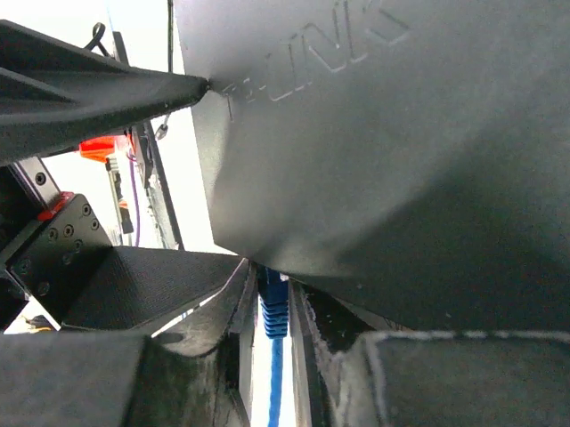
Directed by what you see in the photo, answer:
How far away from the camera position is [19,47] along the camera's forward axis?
0.435ft

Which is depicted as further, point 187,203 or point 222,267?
point 187,203

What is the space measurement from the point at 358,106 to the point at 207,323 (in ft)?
0.181

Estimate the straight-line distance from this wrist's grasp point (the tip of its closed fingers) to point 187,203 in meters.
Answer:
0.183

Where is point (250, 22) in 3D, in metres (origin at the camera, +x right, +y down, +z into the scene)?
(-0.009, -0.051, 0.103)

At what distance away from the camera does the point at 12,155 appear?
104 mm

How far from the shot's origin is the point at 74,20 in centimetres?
68.2

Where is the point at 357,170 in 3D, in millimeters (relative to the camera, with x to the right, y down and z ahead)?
(15, -9, 82)

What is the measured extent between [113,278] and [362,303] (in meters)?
0.144

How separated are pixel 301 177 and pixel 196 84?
5.2 centimetres

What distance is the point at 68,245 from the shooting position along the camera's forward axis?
178 mm

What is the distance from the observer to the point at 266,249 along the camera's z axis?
0.407 ft

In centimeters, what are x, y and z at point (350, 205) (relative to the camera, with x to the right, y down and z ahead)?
(1.5, -0.2, 8.6)

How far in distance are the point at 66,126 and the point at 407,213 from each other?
0.095m

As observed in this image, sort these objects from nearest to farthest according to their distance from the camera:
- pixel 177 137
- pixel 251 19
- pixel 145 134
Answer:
pixel 251 19 → pixel 177 137 → pixel 145 134

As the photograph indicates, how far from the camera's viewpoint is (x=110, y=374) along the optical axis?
1.23 inches

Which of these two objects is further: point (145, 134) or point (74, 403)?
point (145, 134)

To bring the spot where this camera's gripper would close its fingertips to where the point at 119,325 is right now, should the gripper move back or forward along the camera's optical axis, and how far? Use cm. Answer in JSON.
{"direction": "forward", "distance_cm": 1.9}

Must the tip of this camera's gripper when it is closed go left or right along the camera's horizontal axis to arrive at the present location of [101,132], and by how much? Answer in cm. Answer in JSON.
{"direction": "left", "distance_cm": 5.1}

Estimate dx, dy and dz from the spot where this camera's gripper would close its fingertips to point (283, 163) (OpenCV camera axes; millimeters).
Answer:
(4, -34, -45)

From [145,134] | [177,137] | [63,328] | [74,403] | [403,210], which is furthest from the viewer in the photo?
[145,134]

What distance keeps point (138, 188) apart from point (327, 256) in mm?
548

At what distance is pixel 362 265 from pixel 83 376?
66 millimetres

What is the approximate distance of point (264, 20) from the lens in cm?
9.7

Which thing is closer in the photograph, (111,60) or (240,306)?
(240,306)

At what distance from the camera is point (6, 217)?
16.1cm

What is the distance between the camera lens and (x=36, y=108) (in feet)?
0.382
